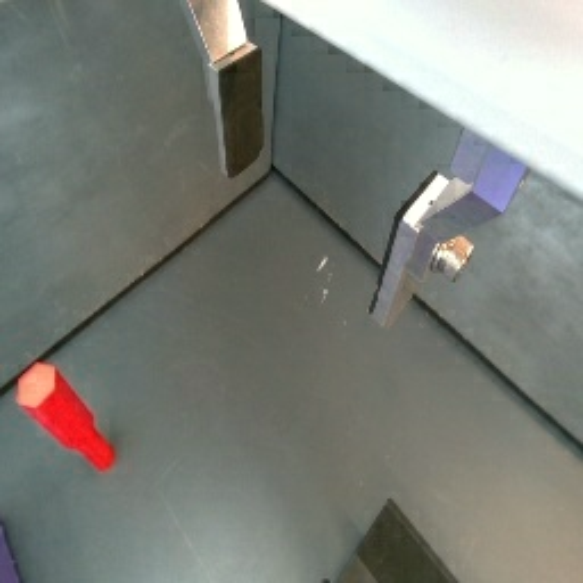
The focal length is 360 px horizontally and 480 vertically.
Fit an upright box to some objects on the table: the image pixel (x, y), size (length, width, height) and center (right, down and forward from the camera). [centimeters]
1. red plastic peg: [42, 392]; [2.2, 1.9, 10.0]; [-14.7, 7.1, 24.1] cm

